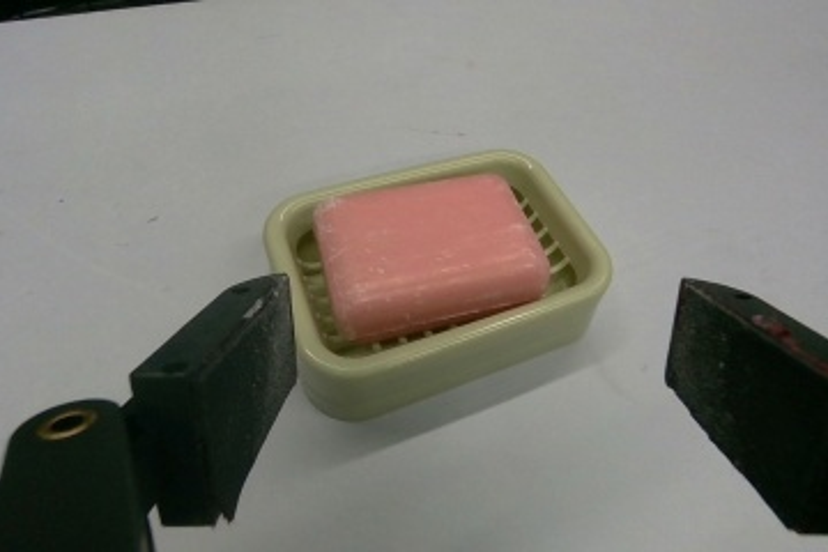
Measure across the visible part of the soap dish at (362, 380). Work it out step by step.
Actual size ≈ 8.9 cm
Edges: (416, 170), (470, 379)
Size in the image = sqrt((470 - 416)^2 + (379 - 170)^2) = 216 px
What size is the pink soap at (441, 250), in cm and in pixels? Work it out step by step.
Actual size ≈ 7.5 cm
Edges: (324, 275), (533, 231)
Size in the image = sqrt((533 - 324)^2 + (275 - 231)^2) = 214 px
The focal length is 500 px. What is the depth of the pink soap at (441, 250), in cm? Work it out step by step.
Depth = focal length * actual size / size in the image = 500 * 7.5 / 214 = 17.5 cm
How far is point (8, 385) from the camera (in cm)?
17.7
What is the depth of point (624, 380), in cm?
19.8
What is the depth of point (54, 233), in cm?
21.5
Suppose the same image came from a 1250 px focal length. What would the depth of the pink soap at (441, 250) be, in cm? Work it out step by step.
Depth = focal length * actual size / size in the image = 1250 * 7.5 / 214 = 43.8 cm
